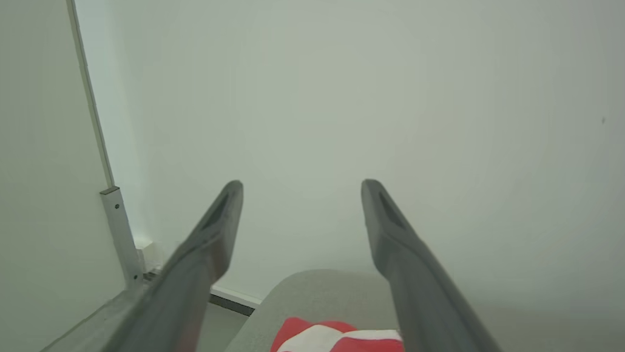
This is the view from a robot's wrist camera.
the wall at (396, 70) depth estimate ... 508 millimetres
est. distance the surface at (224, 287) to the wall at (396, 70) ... 700 millimetres
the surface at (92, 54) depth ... 668 millimetres
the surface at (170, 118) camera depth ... 716 millimetres
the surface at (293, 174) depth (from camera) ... 634 millimetres
